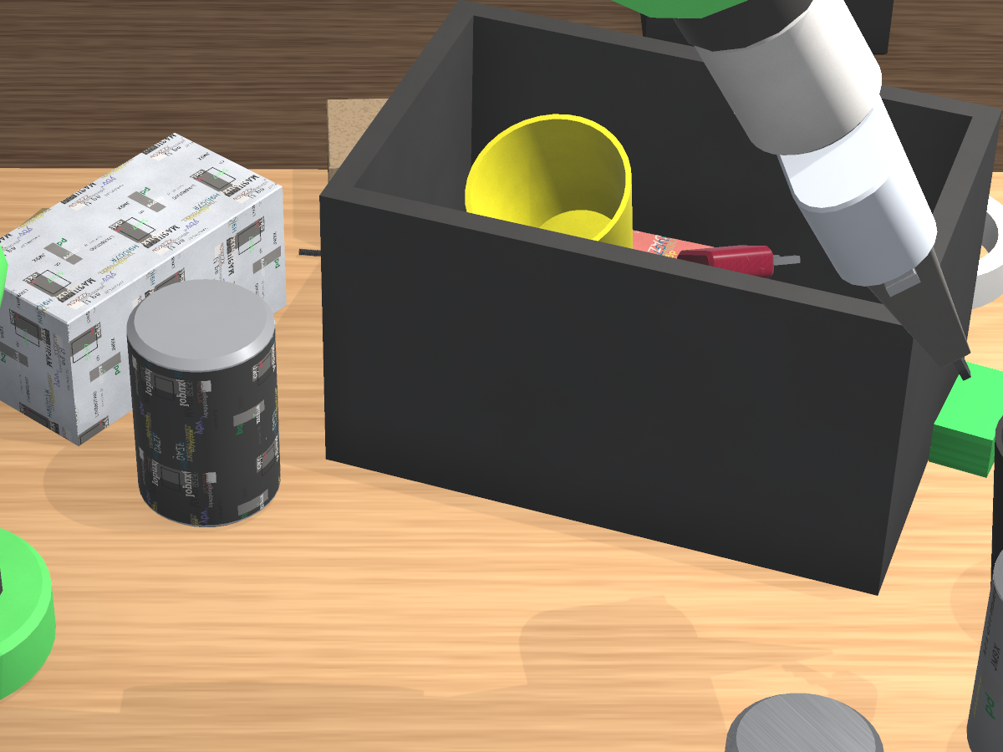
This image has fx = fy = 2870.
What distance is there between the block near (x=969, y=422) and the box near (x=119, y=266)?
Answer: About 0.46m.
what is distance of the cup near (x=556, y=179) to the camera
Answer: About 1.52m.
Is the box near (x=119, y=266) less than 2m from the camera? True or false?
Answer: True.
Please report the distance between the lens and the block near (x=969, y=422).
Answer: About 1.52m.
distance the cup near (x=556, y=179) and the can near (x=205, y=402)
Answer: About 0.23m.
